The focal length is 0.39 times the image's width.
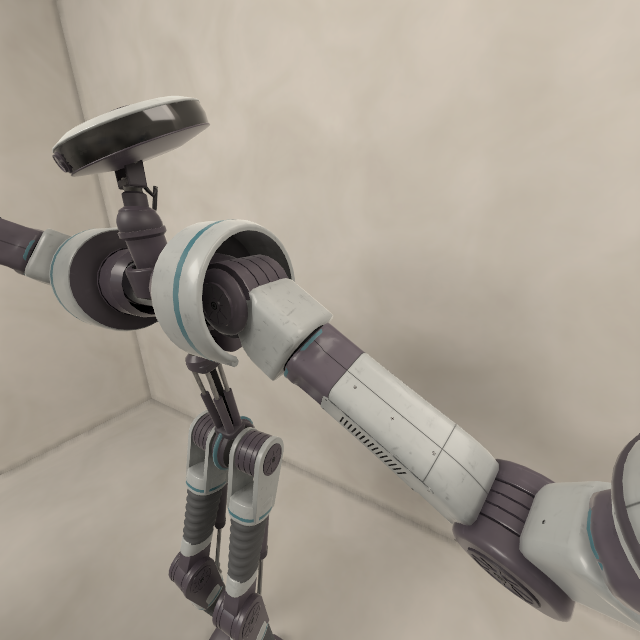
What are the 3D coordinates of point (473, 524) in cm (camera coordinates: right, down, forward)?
(17.3, 23.1, 30.7)

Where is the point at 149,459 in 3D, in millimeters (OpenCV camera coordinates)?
(-1179, 965, 1882)

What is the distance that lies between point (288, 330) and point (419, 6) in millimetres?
1181

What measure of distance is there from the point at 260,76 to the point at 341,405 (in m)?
1.470

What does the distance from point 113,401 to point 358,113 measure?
8.943 feet

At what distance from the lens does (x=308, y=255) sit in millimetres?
1313

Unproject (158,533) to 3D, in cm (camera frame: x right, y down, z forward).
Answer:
(-83.7, 110.6, 140.9)

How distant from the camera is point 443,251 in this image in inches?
40.10

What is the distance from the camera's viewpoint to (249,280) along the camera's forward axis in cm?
38.7

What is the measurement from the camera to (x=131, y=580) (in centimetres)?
121.8

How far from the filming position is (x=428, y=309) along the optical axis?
110.3 centimetres

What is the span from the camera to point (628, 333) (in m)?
0.829

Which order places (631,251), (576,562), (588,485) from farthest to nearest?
(631,251) → (588,485) → (576,562)

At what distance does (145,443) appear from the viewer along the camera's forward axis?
202.9 centimetres

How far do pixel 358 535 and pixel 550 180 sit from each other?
1688 mm

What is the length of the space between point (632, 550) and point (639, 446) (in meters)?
0.054

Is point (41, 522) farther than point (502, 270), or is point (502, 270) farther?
point (41, 522)

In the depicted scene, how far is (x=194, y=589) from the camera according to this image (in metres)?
0.788

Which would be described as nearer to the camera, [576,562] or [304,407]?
[576,562]

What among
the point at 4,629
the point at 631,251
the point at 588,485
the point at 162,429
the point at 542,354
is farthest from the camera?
the point at 162,429

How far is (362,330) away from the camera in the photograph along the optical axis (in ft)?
4.193

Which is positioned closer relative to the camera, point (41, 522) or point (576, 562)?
point (576, 562)

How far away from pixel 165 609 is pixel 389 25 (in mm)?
2358
